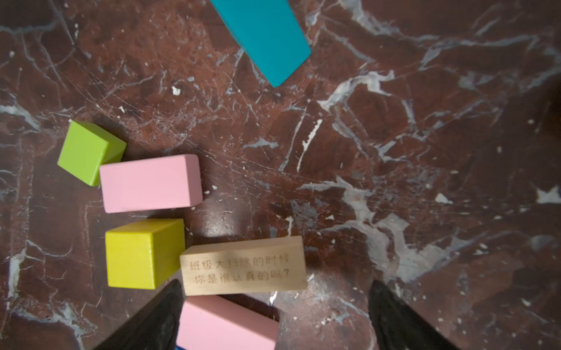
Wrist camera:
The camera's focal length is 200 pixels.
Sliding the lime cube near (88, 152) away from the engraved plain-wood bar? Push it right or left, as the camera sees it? Left
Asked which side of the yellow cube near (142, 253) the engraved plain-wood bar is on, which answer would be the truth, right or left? Right
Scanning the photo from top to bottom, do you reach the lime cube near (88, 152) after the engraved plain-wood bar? No
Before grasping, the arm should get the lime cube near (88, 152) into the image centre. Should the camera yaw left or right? Left
